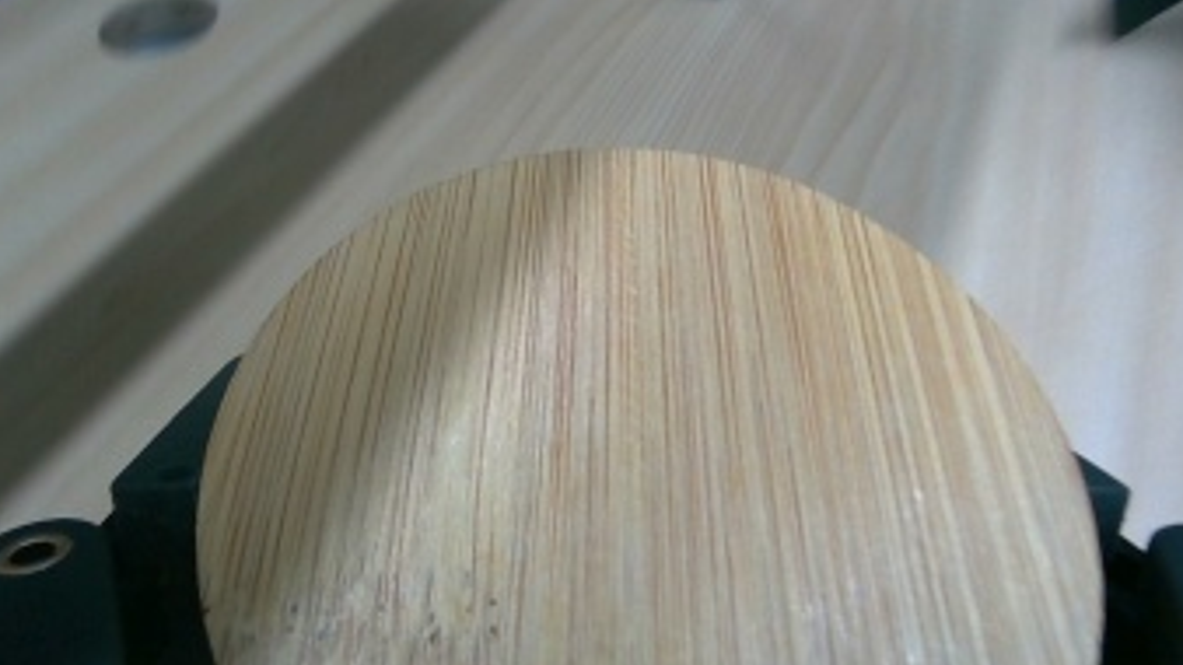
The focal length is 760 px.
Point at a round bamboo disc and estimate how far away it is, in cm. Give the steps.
Pixel: (642, 474)
Opposite edges: (208, 451), (1069, 451)
Size in the image = 1069 − 208 = 861 px
Actual size ≈ 7.7 cm
Depth = focal length × actual size ÷ size in the image = 760 × 7.7 ÷ 861 = 6.8 cm
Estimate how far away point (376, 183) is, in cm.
30.7
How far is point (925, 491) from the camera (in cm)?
6.4
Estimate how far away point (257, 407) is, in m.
0.073
